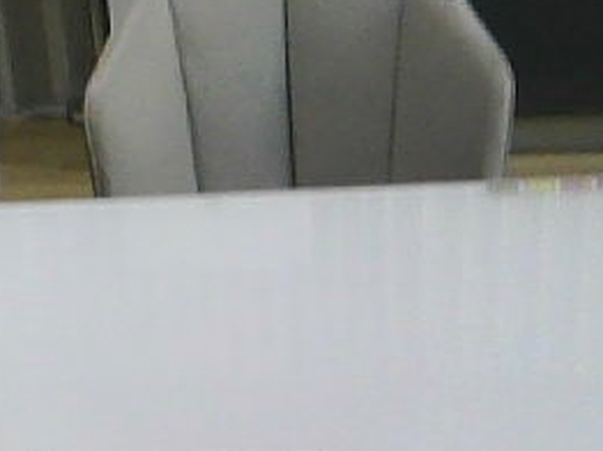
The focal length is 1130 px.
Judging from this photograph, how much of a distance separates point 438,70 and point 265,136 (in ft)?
0.719

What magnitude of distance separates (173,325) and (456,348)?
0.175 metres

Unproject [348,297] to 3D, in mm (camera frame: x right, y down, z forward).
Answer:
(30, 48, 752)

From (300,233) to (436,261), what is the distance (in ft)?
0.360

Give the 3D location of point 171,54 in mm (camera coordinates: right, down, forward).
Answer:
(-153, -203, 1333)

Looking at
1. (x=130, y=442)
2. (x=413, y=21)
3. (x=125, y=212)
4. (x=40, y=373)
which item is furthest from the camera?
(x=413, y=21)

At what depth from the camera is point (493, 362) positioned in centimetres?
66.3

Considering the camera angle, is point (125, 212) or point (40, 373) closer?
point (40, 373)

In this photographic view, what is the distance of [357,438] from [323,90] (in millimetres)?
836

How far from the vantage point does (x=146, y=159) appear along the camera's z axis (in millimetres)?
1300

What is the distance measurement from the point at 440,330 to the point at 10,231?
36.5cm

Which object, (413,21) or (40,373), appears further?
(413,21)

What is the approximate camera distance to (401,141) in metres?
1.353

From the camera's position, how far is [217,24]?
1357mm

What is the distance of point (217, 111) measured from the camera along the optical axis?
135.8 centimetres

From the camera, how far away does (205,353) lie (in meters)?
0.681

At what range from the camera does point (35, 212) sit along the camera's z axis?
3.014 ft

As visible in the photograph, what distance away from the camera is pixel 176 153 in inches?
52.30

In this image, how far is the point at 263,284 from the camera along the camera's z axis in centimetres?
77.5

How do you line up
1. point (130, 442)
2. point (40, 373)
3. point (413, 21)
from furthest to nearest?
point (413, 21)
point (40, 373)
point (130, 442)

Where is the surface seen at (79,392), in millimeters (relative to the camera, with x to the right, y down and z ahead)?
(-126, 95, 636)

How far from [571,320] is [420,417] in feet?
0.502
